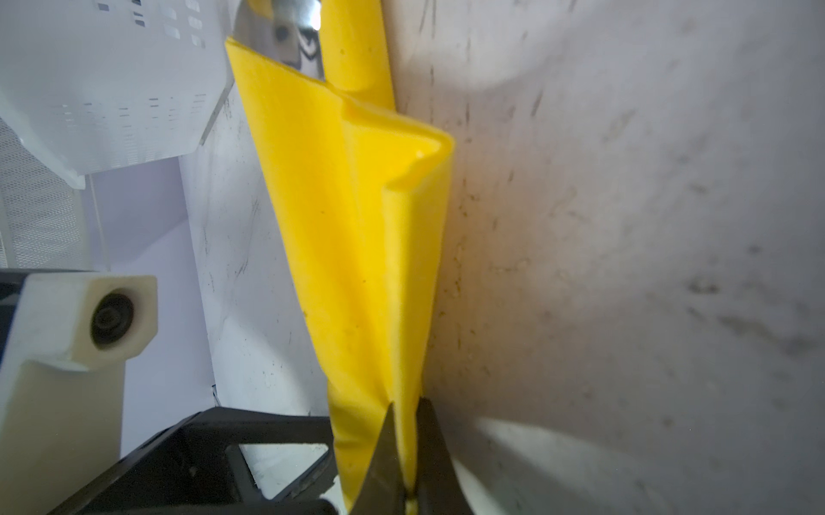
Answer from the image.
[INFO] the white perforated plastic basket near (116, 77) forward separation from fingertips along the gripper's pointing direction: 13.0 centimeters
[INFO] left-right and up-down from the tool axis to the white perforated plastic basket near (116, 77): left by 16.5 centimeters, up by 9.5 centimeters
